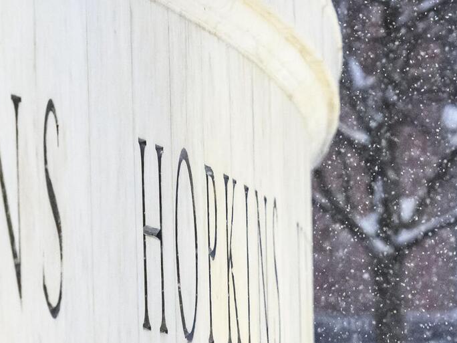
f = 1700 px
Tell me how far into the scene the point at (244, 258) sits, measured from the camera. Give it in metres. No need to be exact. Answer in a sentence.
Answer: The depth of the point at (244, 258) is 1.7 m.
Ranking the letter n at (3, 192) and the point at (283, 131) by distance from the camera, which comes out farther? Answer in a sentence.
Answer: Of the letter n at (3, 192) and the point at (283, 131), the one with the larger depth is the point at (283, 131).
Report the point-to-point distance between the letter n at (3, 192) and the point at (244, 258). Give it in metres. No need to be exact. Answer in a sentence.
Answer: Between the letter n at (3, 192) and the point at (244, 258), the distance is 0.3 m.
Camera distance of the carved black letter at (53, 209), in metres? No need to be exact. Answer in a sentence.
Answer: The distance from the camera to the carved black letter at (53, 209) is 1.5 m.
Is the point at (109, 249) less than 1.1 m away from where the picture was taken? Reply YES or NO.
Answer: NO
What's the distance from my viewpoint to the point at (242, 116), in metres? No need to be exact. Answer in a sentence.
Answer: The camera sees the point at (242, 116) at a depth of 1.7 m.
